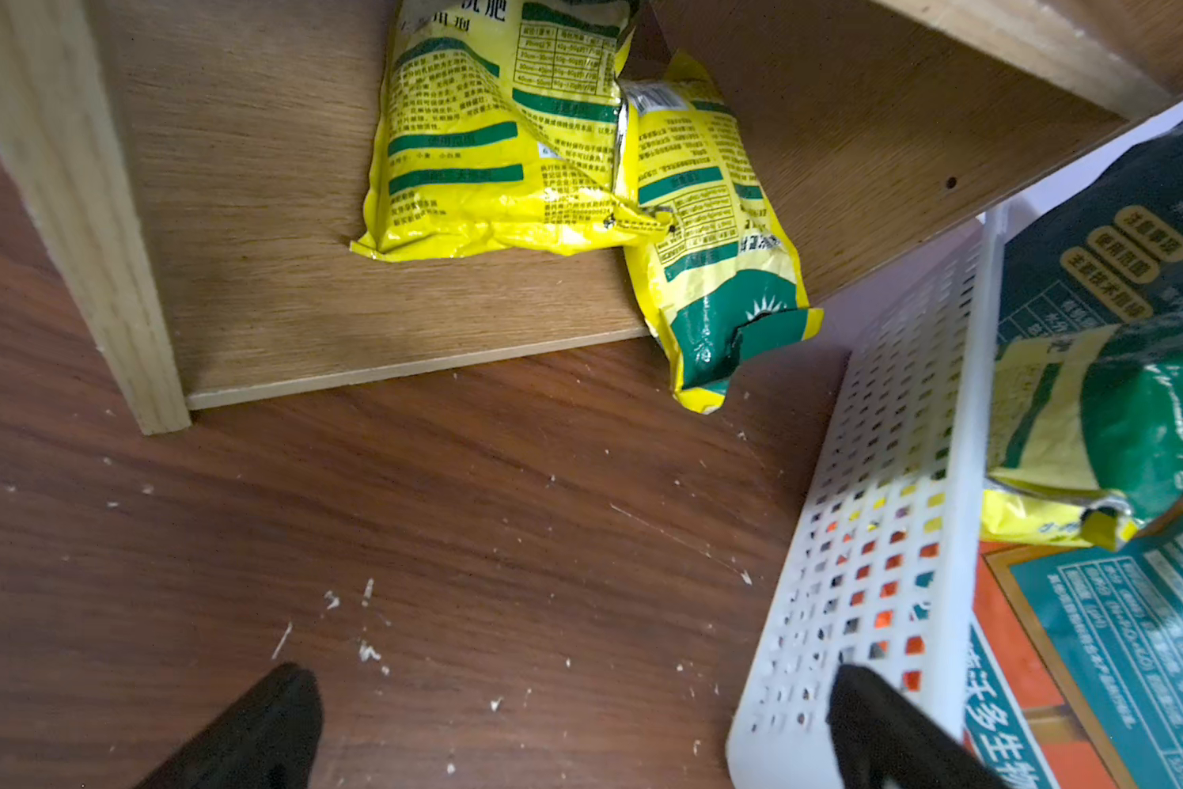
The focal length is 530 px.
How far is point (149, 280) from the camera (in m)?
0.09
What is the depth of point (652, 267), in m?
0.22
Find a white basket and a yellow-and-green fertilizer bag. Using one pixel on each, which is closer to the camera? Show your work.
White basket: at (879, 574), depth ≈ 18.1 cm
Yellow-and-green fertilizer bag: at (721, 294), depth ≈ 23.4 cm
Compare the depths: 18.1 < 23.4
Closer to the camera: white basket
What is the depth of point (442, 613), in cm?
17.8
